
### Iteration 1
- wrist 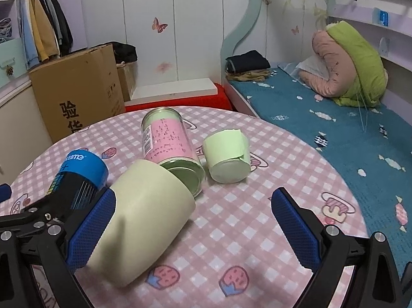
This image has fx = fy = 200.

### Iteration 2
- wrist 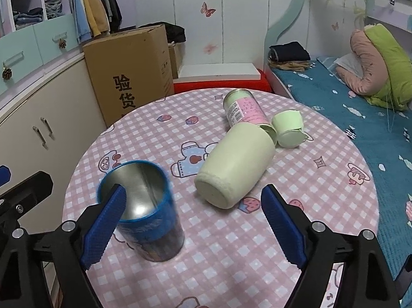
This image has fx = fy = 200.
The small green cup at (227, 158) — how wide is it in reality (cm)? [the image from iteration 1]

The physical width of the small green cup at (227, 158) comes out to 5.3 centimetres.

